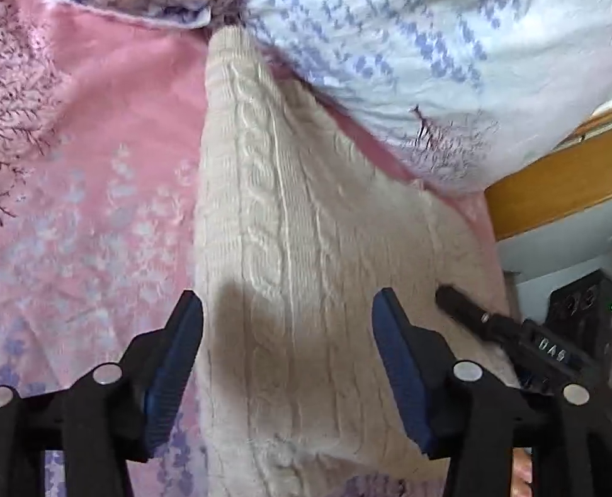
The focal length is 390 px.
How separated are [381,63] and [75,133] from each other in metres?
0.184

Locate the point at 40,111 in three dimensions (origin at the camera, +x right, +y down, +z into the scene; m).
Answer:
(-0.107, -0.052, 0.122)

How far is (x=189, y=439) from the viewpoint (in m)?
0.142

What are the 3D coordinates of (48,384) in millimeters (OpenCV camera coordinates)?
(-88, 50, 107)

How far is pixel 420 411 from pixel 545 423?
0.091 ft

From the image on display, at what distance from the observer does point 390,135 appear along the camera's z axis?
0.997 feet

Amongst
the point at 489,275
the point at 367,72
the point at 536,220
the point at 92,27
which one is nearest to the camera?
the point at 92,27

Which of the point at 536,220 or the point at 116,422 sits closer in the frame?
the point at 116,422

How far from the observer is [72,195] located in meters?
0.129

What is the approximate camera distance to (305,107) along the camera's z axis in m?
0.234

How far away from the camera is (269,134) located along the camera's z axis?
0.161 m

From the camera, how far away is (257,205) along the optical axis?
145mm

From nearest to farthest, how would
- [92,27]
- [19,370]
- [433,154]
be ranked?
[19,370] → [92,27] → [433,154]

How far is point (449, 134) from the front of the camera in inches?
11.93

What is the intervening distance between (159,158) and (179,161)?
0.011 metres

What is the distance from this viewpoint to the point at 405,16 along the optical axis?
7.64 inches

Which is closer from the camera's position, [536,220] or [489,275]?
[489,275]

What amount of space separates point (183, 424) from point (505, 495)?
0.426 feet

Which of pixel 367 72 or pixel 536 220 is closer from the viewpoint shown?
pixel 367 72

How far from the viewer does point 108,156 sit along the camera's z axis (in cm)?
14.6

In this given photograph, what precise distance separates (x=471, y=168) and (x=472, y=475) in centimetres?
34.2

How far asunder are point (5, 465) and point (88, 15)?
0.660 ft

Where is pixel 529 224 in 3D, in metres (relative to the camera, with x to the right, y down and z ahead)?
(0.978, -0.079, 1.497)
